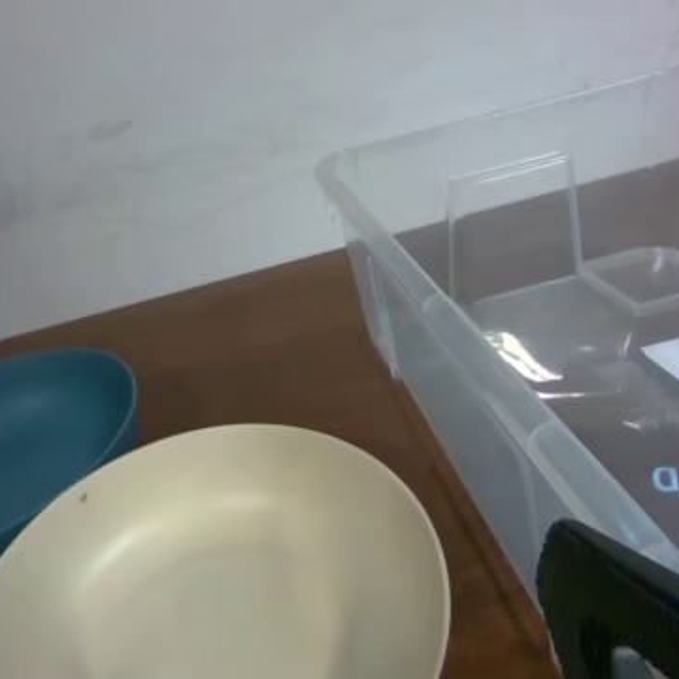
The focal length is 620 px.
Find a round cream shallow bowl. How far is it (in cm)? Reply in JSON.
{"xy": [234, 559], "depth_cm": 31.4}
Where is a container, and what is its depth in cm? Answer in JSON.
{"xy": [602, 232], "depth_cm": 46.7}
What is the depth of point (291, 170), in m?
0.584
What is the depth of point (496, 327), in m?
0.437
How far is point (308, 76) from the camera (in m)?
0.546
